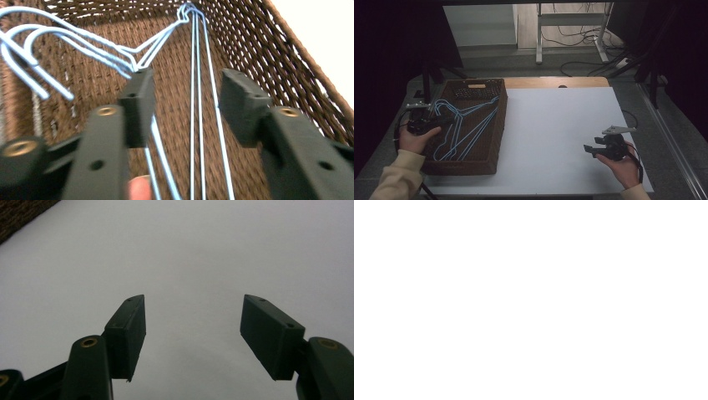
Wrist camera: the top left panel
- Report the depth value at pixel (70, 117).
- ~21.3 centimetres.
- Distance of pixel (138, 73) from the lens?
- ~10.7 centimetres.
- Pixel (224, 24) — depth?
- ~29.5 centimetres.
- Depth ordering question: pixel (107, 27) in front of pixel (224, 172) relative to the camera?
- Nope.
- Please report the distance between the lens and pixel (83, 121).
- ~22.2 centimetres.
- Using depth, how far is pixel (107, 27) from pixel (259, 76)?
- ~24.2 centimetres.
